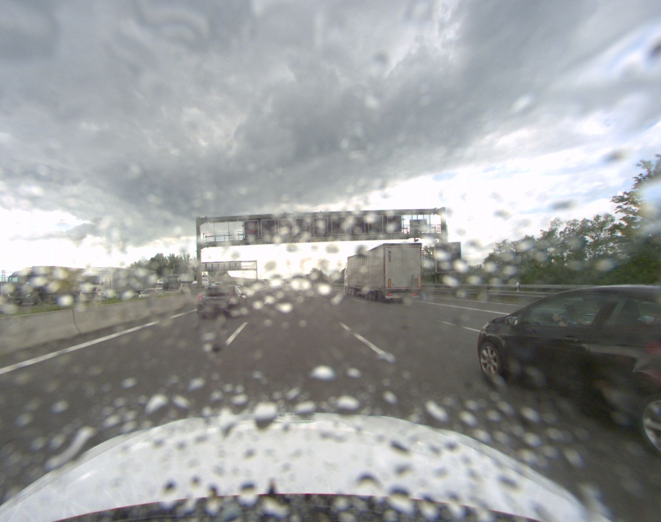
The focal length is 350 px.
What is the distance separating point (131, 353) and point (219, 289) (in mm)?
6138

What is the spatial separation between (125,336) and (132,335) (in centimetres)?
33

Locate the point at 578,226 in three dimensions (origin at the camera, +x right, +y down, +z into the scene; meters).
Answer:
(26.16, -3.54, 42.61)

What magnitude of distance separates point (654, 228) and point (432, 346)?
32.4m

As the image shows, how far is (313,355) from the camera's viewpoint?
288 inches

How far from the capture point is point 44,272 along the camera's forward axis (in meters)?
32.7

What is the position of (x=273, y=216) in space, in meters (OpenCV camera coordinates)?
(-5.99, -4.47, 36.04)

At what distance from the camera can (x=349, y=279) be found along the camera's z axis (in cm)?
3738

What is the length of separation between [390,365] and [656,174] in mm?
36707

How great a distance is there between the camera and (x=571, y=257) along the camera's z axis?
40.5 meters

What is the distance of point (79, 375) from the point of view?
5.43 meters

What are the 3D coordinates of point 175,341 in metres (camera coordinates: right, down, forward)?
(-4.09, 2.09, 8.74)

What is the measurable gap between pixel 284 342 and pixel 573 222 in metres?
43.6

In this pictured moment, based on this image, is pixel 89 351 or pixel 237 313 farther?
pixel 237 313

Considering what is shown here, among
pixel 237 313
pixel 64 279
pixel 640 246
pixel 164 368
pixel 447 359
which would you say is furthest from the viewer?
pixel 64 279

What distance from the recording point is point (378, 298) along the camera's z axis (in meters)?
26.3

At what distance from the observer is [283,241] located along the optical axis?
36078 mm

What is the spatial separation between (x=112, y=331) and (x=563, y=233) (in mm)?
46273

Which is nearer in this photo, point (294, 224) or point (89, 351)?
point (89, 351)

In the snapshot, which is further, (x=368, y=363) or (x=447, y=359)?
(x=447, y=359)

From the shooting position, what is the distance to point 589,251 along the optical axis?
51124mm

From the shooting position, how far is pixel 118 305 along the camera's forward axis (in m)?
12.5

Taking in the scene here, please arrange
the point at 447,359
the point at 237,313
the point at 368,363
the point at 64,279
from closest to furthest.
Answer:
the point at 368,363 → the point at 447,359 → the point at 237,313 → the point at 64,279
